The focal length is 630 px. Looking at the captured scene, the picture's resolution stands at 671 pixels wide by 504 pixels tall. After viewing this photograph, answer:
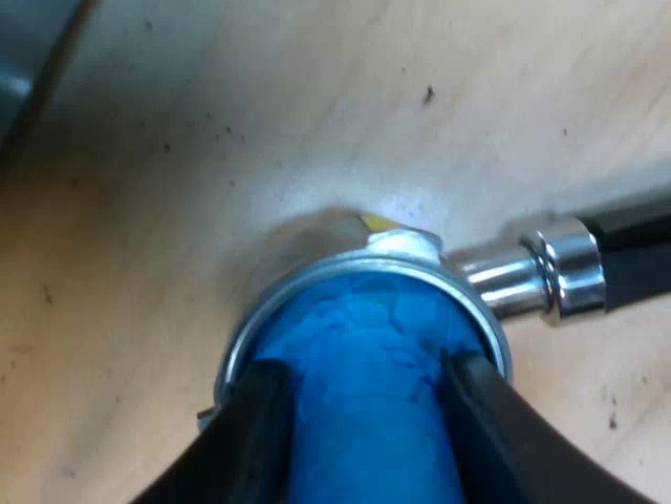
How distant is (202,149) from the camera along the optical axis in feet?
0.517

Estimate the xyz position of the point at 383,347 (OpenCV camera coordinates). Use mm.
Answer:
(7, 14, 112)

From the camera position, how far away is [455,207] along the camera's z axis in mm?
168

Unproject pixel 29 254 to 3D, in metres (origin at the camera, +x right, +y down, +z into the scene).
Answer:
(-0.076, -0.003, 0.156)

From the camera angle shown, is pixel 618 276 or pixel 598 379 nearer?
pixel 618 276

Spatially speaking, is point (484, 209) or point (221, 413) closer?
point (221, 413)

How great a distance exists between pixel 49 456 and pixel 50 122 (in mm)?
84

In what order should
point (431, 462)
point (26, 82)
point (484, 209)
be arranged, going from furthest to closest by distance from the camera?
point (484, 209) → point (26, 82) → point (431, 462)

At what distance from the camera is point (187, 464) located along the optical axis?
0.082 m

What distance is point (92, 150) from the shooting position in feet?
0.506

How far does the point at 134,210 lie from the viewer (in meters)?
0.158

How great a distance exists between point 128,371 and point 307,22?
3.87 inches

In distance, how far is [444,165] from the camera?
6.53 inches

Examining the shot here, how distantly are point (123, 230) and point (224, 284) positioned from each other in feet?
0.092

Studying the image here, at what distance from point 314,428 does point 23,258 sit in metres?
0.098

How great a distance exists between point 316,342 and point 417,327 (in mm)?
20

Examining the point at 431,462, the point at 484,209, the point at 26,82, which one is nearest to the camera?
the point at 431,462

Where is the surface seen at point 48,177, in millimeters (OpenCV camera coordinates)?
(-71, -22, 154)

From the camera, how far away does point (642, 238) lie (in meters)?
0.152

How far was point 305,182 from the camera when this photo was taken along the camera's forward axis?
6.38 inches

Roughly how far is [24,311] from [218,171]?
59 millimetres

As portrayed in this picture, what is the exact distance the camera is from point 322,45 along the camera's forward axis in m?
0.157
